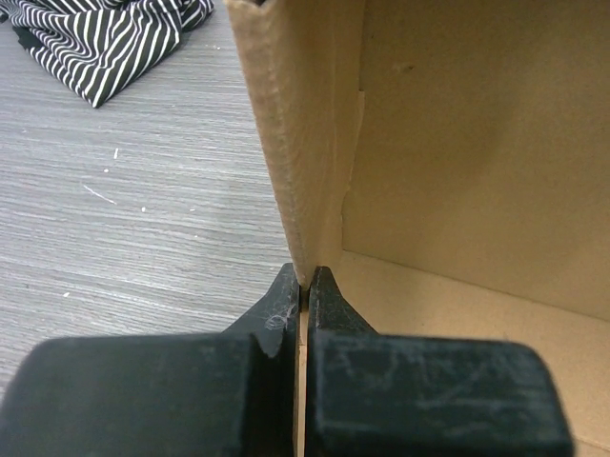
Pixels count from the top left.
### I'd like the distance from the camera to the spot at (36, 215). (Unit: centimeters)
Roughly 27.2 cm

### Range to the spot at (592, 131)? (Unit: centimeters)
Roughly 12.1 cm

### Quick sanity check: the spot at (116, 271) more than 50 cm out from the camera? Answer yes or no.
No

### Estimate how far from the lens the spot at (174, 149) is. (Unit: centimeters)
Roughly 29.1 cm

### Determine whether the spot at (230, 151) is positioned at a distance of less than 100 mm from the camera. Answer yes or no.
No

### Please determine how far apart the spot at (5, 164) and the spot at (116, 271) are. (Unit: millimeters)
Roughly 162 mm

